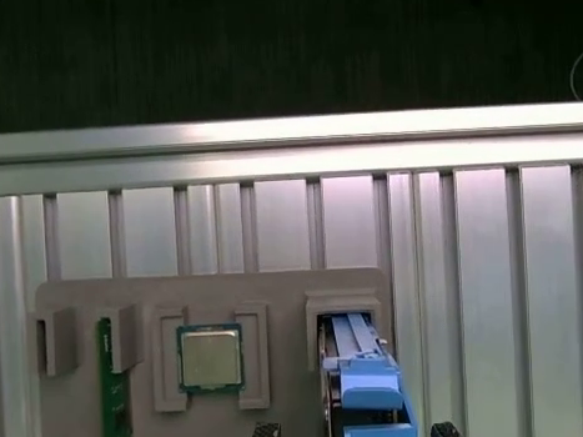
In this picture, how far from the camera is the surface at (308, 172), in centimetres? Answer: about 29.4 cm
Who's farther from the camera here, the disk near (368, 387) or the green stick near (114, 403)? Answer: the green stick
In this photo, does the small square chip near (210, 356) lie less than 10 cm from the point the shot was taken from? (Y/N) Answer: N
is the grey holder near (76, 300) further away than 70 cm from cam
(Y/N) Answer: N
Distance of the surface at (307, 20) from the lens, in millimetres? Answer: about 1090 mm
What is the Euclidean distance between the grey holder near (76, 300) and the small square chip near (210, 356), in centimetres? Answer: about 8.6 cm
